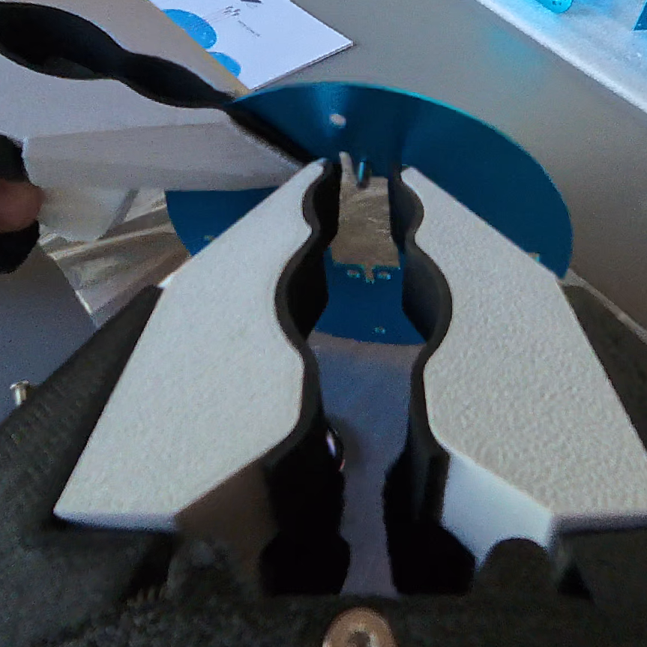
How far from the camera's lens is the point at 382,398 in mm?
228

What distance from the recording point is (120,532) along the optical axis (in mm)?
69

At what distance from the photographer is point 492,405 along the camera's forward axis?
76 millimetres

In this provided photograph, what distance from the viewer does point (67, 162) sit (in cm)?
13.1

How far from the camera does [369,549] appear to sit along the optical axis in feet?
0.663

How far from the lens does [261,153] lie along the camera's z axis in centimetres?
14.4

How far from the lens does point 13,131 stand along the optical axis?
4.97 inches

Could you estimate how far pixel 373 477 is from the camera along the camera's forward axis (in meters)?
0.214

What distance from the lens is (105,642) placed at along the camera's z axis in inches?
2.22

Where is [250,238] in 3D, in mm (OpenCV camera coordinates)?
(-12, -16, 106)
